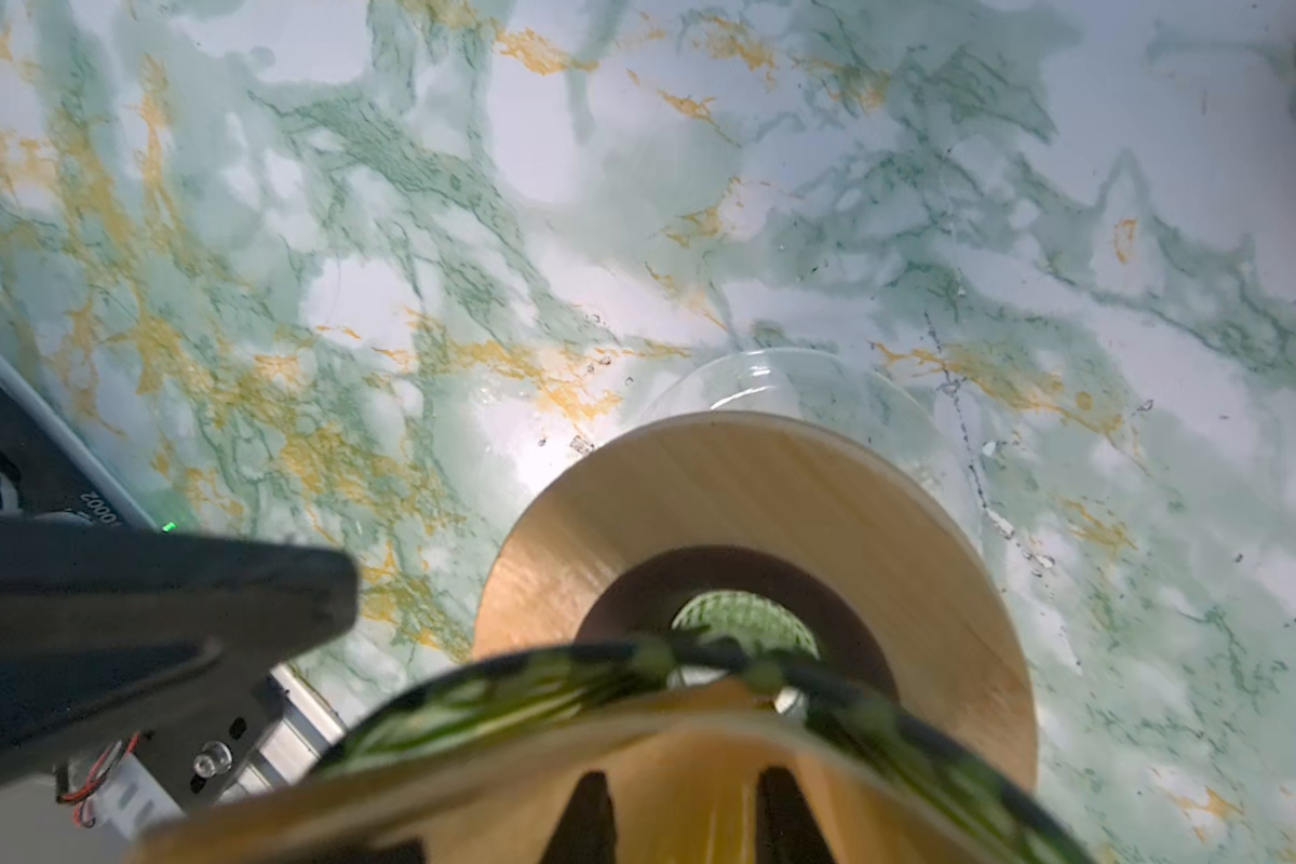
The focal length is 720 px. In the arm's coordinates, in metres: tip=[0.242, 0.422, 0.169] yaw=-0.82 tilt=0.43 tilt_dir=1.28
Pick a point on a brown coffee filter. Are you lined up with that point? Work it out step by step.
Brown coffee filter: at (712, 501)
Going straight down, the gripper lands at: (777, 507)
Gap right in the picture ≈ -0.001 m
Gap up in the picture ≈ 0.031 m
Picture right, in the arm's axes = (cos(yaw), sin(yaw)) = (cos(-0.82), sin(-0.82)) = (0.682, -0.731)
Picture up, in the arm's axes = (-sin(yaw), cos(yaw)) = (0.731, 0.682)
Move = gap right × picture right + gap up × picture up = -0.001 × (0.682, -0.731) + 0.031 × (0.731, 0.682) = (0.022, 0.022) m
Goal = tip + move = (0.242, 0.422) + (0.022, 0.022) = (0.264, 0.444) m
Distance to move = √(0.022² + 0.022²) = 0.031 m
Lined up (within 0.02 m)? 0.031 ≥ 0.02, so no
